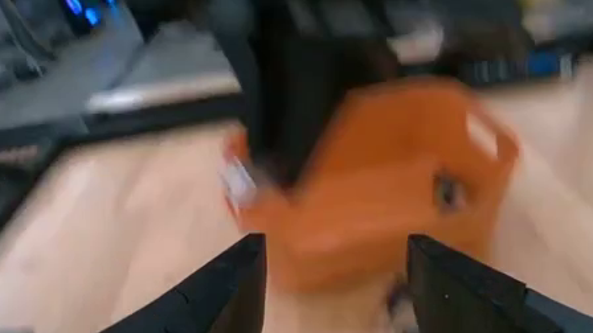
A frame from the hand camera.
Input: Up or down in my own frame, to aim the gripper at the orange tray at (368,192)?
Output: down
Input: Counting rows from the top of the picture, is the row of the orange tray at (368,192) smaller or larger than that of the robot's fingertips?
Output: smaller
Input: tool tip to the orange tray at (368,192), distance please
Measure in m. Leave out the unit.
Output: 0.279
